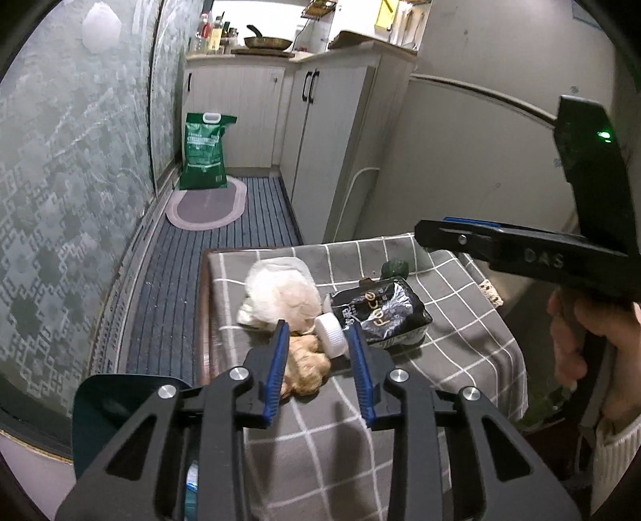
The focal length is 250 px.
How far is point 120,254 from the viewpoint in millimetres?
552

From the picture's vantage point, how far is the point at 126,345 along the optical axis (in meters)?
0.50

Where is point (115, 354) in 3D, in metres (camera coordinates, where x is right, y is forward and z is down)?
(-0.510, 0.432, 0.223)

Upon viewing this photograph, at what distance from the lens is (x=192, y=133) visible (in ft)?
3.30

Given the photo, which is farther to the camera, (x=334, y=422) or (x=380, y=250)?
(x=380, y=250)

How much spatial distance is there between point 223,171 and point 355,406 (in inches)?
52.20

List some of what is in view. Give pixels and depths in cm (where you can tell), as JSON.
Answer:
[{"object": "frosted glass door", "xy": [72, 180]}, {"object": "grey checked cloth", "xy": [461, 353], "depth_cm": 17.8}, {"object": "oval mat", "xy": [208, 204], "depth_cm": 107.2}, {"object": "crumpled white bag", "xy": [281, 293], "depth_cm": 16.8}, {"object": "black snack bag", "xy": [379, 313], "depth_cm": 17.4}, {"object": "white cap", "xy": [331, 335], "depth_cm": 15.0}]

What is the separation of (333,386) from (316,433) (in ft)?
0.14

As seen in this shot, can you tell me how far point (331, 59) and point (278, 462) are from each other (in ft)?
2.89

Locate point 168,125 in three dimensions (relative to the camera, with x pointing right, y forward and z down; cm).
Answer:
(-77.4, 94.8, -72.7)

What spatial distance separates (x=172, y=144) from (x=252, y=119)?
18.64 inches

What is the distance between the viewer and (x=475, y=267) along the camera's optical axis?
272 millimetres

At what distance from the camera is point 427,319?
0.17 m

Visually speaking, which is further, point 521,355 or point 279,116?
point 279,116

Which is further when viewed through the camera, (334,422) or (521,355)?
(521,355)

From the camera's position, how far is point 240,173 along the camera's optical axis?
133.3 cm

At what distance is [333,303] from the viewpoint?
0.583ft

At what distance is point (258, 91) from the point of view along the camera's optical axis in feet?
3.33
